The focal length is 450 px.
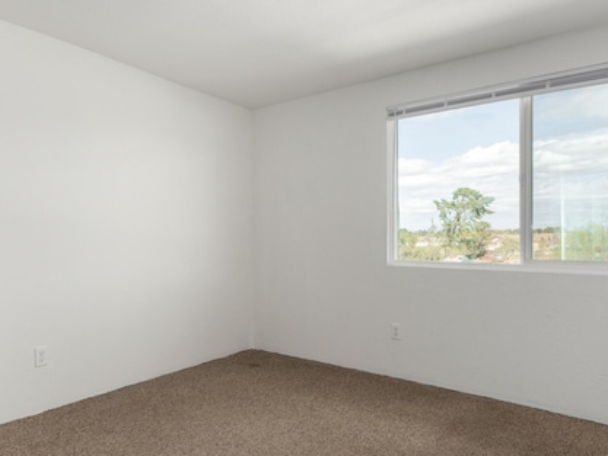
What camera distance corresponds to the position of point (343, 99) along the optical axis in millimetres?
4045

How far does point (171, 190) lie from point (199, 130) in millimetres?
664

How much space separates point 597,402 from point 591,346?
1.13ft

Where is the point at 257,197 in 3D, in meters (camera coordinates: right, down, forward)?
(-0.50, -0.32, 4.60)

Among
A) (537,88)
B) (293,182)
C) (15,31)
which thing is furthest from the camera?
(293,182)

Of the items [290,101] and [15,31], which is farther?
[290,101]

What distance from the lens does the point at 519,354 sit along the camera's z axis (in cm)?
321

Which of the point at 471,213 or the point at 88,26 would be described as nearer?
the point at 88,26

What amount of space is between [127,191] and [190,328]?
135 cm

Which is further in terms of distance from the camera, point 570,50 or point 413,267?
point 413,267

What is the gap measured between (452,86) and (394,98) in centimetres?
46

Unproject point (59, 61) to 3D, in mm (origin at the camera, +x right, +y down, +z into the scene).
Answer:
(-1667, -1130, 2867)

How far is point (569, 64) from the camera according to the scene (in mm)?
3074

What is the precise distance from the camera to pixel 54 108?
285 centimetres

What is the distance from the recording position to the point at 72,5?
7.99ft

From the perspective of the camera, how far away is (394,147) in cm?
388

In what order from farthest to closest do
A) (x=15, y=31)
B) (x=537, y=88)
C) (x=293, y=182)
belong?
(x=293, y=182), (x=537, y=88), (x=15, y=31)

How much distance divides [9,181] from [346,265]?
2.68 meters

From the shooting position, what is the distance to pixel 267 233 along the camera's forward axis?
4.52 metres

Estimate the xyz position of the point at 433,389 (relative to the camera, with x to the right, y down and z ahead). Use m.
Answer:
(0.96, 1.22, 3.46)

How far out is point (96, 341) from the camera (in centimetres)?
308

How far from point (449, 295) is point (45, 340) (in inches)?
114

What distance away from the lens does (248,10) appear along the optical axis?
260 centimetres
